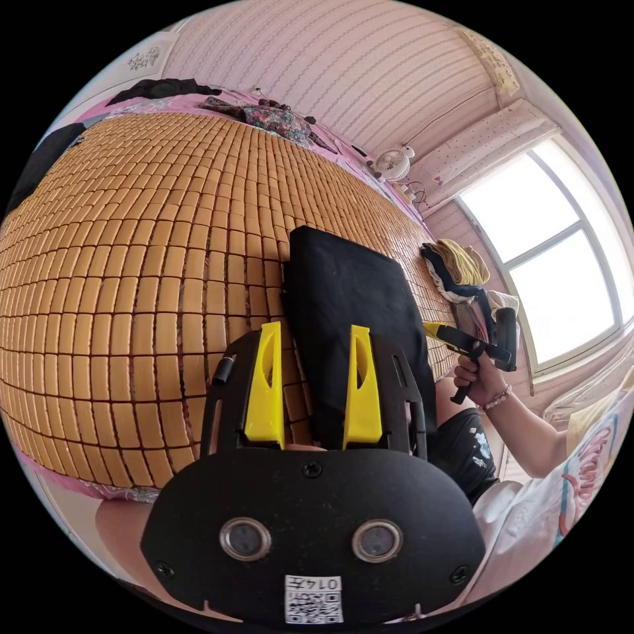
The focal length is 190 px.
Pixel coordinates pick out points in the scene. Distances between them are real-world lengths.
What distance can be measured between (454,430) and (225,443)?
467 mm

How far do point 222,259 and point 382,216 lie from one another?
622 millimetres

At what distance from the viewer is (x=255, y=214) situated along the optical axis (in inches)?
9.86

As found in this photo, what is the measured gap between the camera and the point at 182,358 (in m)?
0.137

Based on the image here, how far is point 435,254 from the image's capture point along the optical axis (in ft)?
2.206

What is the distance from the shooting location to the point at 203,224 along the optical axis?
0.189 m

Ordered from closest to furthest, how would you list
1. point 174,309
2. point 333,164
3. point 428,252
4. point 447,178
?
point 174,309
point 333,164
point 428,252
point 447,178

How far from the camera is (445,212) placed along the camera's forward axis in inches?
55.01

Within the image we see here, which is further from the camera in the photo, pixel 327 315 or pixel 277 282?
pixel 277 282

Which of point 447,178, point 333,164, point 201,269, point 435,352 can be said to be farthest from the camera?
point 447,178

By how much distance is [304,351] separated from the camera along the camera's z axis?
7.55 inches

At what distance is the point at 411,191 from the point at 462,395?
1.495 meters

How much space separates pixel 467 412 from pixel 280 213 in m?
0.592

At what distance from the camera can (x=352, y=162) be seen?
0.775 m

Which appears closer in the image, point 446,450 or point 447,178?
point 446,450

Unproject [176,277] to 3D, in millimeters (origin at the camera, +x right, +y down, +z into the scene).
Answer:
(-148, -47, 154)

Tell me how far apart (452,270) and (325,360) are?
723 mm

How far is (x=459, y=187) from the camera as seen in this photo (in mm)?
1159

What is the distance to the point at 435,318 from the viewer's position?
536mm

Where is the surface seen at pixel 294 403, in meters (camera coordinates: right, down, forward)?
(-0.027, 0.085, 0.187)

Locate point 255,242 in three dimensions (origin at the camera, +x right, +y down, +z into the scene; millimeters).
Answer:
(-88, -110, 230)

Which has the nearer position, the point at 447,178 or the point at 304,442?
the point at 304,442

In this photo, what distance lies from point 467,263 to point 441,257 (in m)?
0.124
